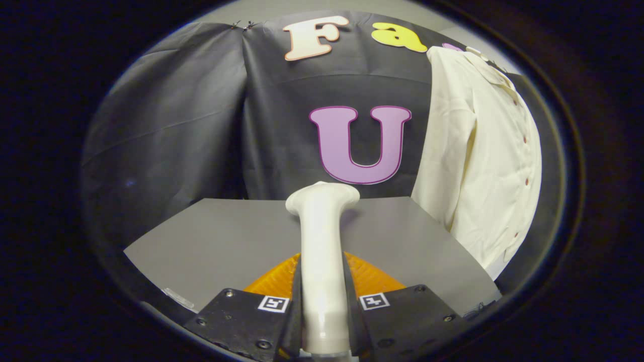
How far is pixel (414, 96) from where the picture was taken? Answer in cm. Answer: About 40.7 cm
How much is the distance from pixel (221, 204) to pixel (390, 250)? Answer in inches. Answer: About 14.2 in
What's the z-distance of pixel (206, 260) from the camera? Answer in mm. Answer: About 142 mm
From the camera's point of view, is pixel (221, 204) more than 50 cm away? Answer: No
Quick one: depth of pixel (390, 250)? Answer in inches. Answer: About 6.5 in
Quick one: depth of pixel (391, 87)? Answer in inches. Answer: About 16.3 in
